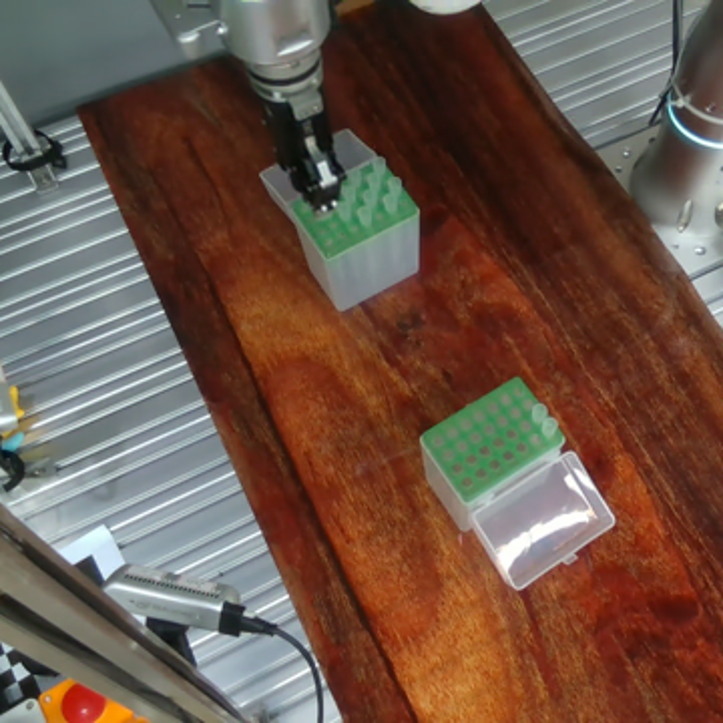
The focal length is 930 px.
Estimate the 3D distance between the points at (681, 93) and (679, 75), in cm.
2.0
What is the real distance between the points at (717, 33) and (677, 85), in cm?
10.9
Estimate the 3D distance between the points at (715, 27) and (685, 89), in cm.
9.7
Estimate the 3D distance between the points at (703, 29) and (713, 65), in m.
0.039
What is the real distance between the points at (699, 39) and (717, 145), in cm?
13.4
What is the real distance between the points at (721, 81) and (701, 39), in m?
0.049
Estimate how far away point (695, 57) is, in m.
1.007
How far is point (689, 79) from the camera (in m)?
1.031
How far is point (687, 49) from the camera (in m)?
1.023
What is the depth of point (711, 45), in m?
0.975
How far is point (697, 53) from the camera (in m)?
1.001
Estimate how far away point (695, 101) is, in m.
1.041
